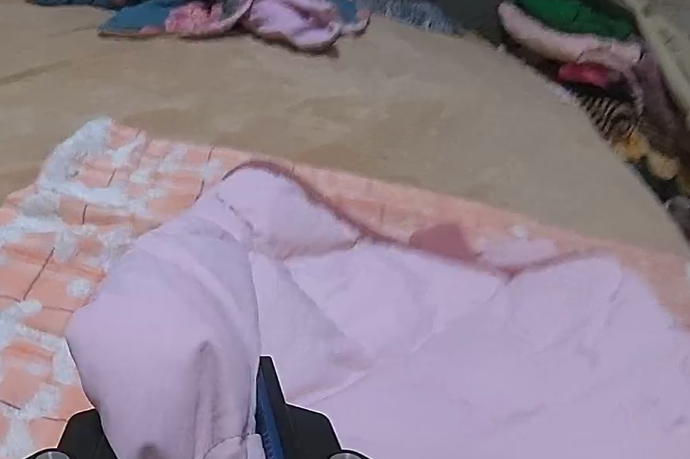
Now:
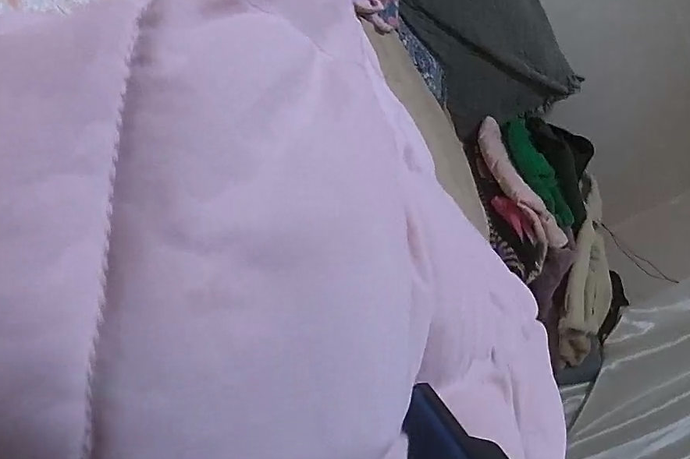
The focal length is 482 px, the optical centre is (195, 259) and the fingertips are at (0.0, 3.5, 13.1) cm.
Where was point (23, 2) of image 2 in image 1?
[56, 374]
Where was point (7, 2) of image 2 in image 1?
[46, 385]
